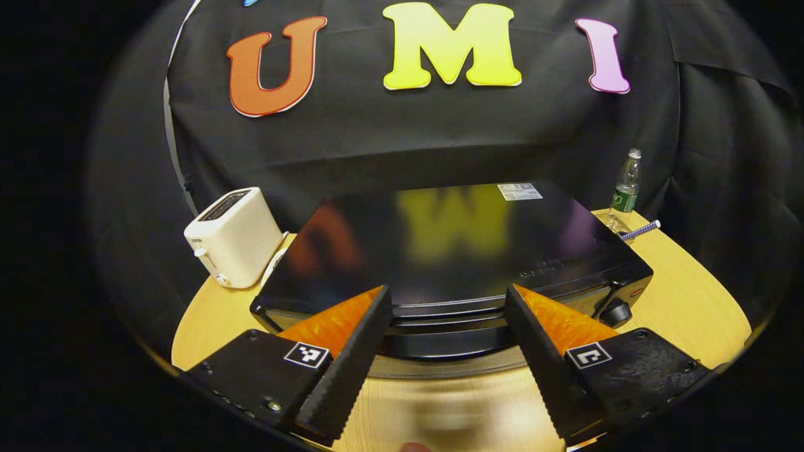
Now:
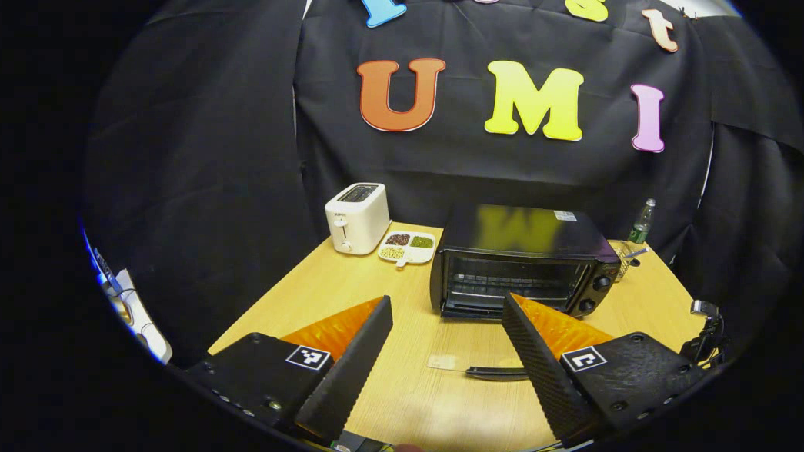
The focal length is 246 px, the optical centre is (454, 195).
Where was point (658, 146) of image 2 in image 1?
[623, 86]
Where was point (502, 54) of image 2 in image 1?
out of view
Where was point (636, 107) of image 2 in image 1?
[587, 42]
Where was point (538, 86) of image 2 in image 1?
[453, 25]
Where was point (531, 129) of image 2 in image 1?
[449, 77]
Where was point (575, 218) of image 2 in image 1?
[536, 193]
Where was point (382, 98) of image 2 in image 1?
[253, 77]
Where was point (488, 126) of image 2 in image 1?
[388, 82]
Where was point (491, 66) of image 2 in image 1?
[387, 11]
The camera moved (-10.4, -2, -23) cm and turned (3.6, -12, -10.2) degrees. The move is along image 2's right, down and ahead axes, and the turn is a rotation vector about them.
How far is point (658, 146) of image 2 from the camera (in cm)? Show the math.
Match in image 1: (623, 86)
Lens distortion: too large to triangulate
Estimated depth ≈ 67.0 cm
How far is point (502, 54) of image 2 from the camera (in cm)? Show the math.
Match in image 1: out of view, so can't triangulate
Estimated depth ≈ 66.7 cm
